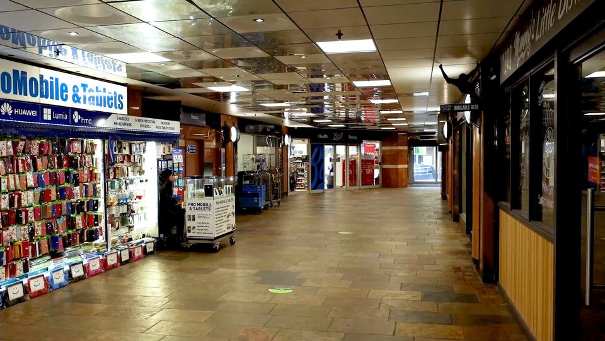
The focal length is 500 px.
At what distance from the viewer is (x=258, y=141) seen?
17188 mm

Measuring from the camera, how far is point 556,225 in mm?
3379

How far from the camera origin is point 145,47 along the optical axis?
579 centimetres

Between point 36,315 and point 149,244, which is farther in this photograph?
point 149,244

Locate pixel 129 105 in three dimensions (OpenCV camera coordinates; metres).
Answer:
(-3.02, -1.14, 8.73)

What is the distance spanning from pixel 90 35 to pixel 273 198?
10717 millimetres

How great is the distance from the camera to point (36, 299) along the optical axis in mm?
5633

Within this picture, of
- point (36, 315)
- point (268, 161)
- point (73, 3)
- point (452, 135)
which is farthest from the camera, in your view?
point (268, 161)

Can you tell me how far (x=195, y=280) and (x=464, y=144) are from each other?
610cm

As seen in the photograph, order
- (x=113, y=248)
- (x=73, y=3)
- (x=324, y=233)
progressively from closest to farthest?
1. (x=73, y=3)
2. (x=113, y=248)
3. (x=324, y=233)

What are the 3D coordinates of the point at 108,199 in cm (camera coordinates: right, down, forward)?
(-284, 43, 733)

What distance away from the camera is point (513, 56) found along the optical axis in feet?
15.9

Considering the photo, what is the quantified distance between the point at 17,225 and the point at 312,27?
4170 millimetres

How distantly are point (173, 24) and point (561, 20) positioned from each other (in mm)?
3338

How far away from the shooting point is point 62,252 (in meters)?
6.70

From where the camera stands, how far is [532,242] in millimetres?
4188

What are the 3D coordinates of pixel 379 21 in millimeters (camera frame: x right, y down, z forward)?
(720, -1396, 4703)

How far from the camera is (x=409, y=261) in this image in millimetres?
7387

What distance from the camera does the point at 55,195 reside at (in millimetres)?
6496

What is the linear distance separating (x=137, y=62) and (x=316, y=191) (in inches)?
576

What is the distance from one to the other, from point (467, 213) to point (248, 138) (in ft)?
30.2

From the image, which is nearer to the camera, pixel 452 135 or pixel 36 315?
pixel 36 315

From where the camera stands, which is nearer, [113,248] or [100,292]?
[100,292]
